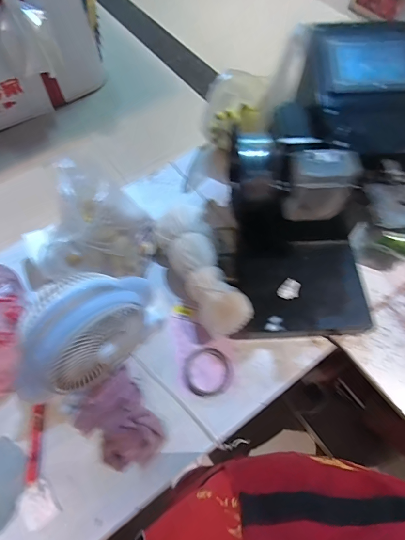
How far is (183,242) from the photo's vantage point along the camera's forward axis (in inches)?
26.60

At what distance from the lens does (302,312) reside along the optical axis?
0.652 metres

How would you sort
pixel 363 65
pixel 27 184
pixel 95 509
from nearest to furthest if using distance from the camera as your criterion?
pixel 363 65, pixel 95 509, pixel 27 184

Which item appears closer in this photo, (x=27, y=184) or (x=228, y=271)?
(x=228, y=271)

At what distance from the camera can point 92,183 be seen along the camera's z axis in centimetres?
222.8

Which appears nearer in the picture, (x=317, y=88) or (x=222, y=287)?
(x=317, y=88)

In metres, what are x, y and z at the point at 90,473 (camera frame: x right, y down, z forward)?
(-0.200, 0.362, 0.582)

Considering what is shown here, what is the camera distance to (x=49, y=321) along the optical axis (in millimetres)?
455

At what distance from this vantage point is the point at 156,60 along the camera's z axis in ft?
7.034

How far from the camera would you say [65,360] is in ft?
1.614

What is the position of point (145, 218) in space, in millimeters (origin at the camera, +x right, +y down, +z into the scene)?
(-133, -119, 758)

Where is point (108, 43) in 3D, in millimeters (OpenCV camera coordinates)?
(-593, -1429, 2064)

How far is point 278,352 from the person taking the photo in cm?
65.8

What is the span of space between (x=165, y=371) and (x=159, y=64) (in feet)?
7.077

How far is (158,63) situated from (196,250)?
6.539 feet

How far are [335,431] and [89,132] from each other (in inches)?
84.50

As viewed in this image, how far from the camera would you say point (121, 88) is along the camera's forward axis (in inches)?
84.72

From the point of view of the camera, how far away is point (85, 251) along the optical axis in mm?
636

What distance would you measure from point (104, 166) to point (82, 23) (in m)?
0.788

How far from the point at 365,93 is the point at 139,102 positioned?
2073 millimetres

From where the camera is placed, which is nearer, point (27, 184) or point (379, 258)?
point (379, 258)

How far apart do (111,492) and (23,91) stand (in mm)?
2121

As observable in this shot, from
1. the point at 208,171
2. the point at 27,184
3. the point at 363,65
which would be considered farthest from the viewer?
the point at 27,184
